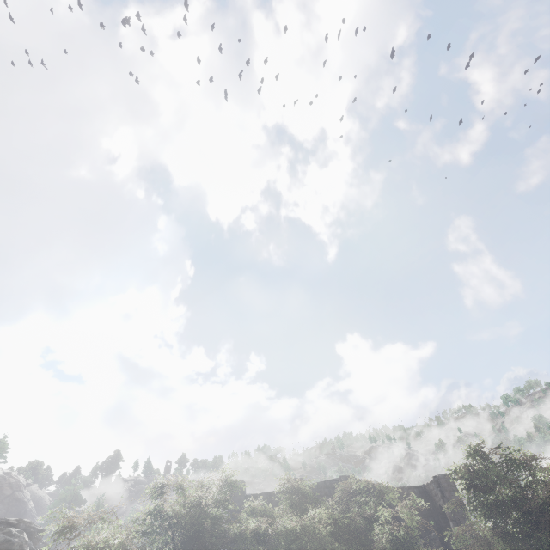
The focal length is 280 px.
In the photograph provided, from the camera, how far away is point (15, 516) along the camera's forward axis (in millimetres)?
48812

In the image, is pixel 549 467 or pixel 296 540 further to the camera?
pixel 549 467

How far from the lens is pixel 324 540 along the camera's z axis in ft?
40.9

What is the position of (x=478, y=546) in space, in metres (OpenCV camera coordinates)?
(8.96, 11.98, 12.12)

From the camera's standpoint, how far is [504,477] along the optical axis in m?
15.1

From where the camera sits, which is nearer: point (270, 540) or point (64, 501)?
point (270, 540)

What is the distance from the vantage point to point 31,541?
60.0ft

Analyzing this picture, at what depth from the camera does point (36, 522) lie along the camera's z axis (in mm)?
50625

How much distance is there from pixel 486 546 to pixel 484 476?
4.28 meters

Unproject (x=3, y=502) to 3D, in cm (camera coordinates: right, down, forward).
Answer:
(-4680, 3911, 4731)

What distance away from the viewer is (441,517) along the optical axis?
88.5 ft

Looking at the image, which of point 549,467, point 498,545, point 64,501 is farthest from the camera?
point 64,501

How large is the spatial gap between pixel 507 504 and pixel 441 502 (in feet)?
52.6

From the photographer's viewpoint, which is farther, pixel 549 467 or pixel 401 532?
pixel 549 467

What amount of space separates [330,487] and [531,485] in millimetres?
13698

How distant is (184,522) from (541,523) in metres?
16.5

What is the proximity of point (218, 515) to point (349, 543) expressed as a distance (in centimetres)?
632

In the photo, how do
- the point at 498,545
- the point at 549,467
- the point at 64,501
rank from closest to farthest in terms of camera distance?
the point at 498,545 < the point at 549,467 < the point at 64,501

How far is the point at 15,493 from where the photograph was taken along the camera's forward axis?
4947cm

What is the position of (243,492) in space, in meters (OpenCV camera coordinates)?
(-2.58, 17.89, 22.58)

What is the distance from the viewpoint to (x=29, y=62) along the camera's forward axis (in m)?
66.7

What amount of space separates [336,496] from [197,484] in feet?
27.0

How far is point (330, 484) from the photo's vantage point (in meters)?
22.9
